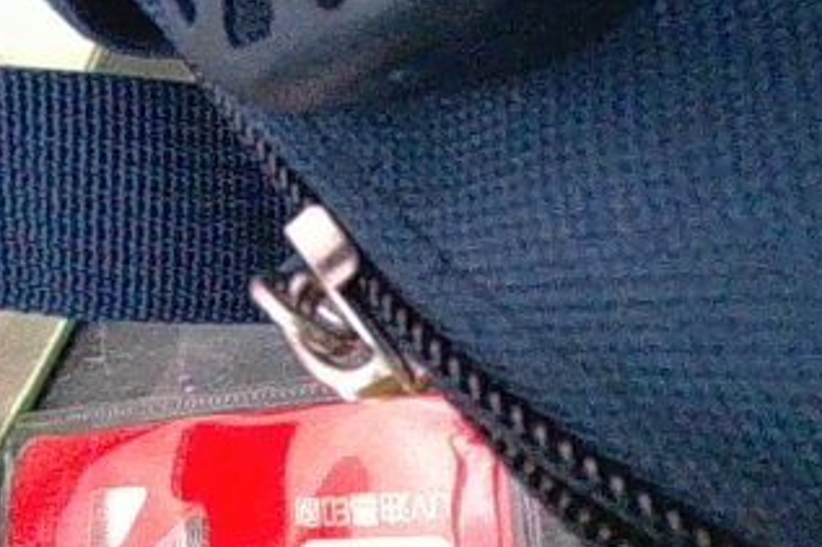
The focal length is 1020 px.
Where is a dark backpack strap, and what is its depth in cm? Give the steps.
Pixel: (22, 180)
Edge pixels: (48, 315), (66, 72)
Size in the image = √((66 - 48)² + (315 - 72)²) = 244 px
Physical size ≈ 2.4 cm
Depth = focal length · physical size / size in the image = 1020 · 2.4 / 244 = 10.0 cm
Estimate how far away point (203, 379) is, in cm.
12.2
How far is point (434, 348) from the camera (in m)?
0.065
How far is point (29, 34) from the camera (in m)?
0.110
